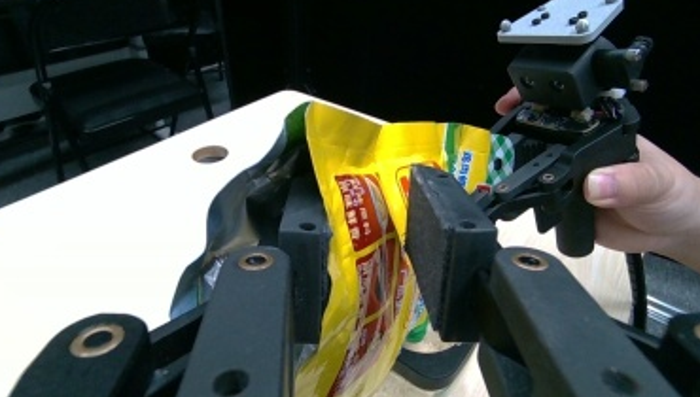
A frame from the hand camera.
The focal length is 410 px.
Relative to the camera, the point at <171, 233> sits at a depth of 43.4 centimetres.
The 3D distance between the point at <437, 29> and the point at <169, 346> comes to 122.5 centimetres.
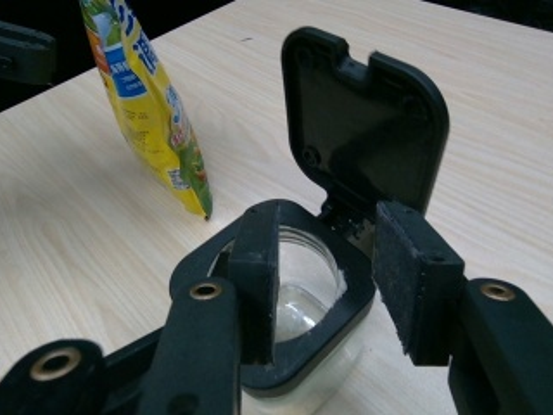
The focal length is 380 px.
Relative to the camera, the point at <201, 73> sits at a depth of 43.6 centimetres.
The 3D distance between the point at <254, 230> and the point at <120, 106> comes to 18.7 centimetres.
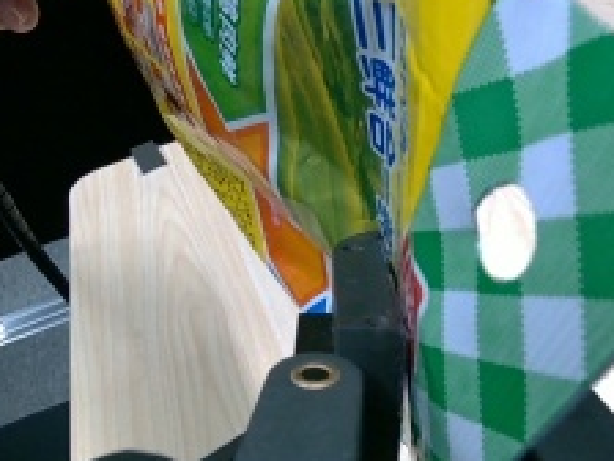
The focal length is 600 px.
Relative to the camera, the point at <393, 369> sits at a depth of 7.9 centimetres.
The 3D distance between the point at <393, 369> and the point at <215, 234> comes to 31.1 centimetres.
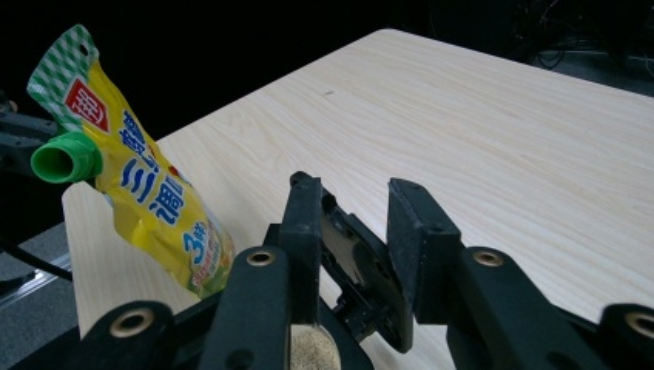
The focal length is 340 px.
Relative to the camera, the point at <542, 45> sits at a depth of 152.2 centimetres.
The 3D distance between the point at <568, 170> and the point at <284, 190> comes to 28.3 centimetres.
